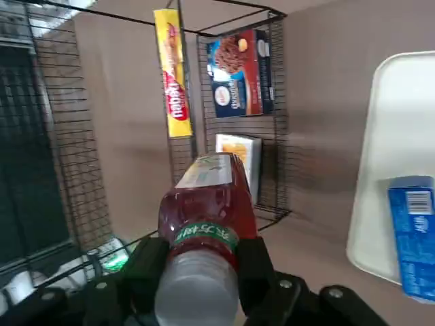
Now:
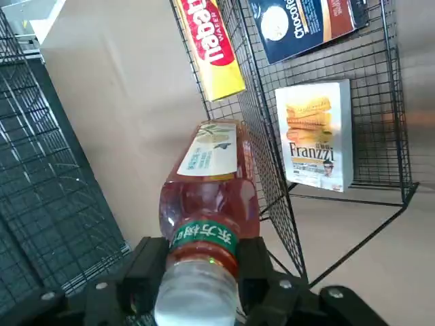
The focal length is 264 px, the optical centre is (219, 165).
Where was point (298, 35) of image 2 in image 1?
[233, 106]
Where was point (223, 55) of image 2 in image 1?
[182, 115]
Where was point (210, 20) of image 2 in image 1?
[178, 96]
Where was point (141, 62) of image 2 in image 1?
[128, 83]
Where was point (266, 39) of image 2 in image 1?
[216, 102]
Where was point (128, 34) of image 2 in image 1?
[123, 60]
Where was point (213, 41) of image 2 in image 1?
[178, 107]
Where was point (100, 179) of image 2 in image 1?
[60, 168]
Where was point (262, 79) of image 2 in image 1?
[212, 123]
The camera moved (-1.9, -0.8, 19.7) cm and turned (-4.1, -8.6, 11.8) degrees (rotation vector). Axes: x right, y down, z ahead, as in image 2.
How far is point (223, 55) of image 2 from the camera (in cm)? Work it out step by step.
Same point in image 1: (182, 115)
Lens distortion: small
With the camera's turn undone = (182, 115) rotated by (4.1, 8.6, -11.8) degrees = (210, 101)
Shift in y = 101 - 55 = 46 px
Pixels from centre = 101 - 165 = -64 px
Depth = (focal length × move down - pixels from centre × move ahead) / shift = (264 × (-0.8) - (-64) × 19.7) / 46 = (-211.2 - (-1260.8)) / 46 = 1049.6 / 46 = 22.8 cm
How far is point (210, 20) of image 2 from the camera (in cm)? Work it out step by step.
Same point in image 1: (178, 96)
Lens distortion: small
With the camera's turn undone = (178, 96) rotated by (4.1, 8.6, -11.8) degrees = (202, 83)
Shift in y = 83 - 20 = 63 px
Pixels from centre = 83 - 165 = -82 px
Depth = (focal length × move down - pixels from centre × move ahead) / shift = (264 × (-0.8) - (-82) × 19.7) / 63 = (-211.2 - (-1615.4)) / 63 = 1404.2 / 63 = 22.3 cm
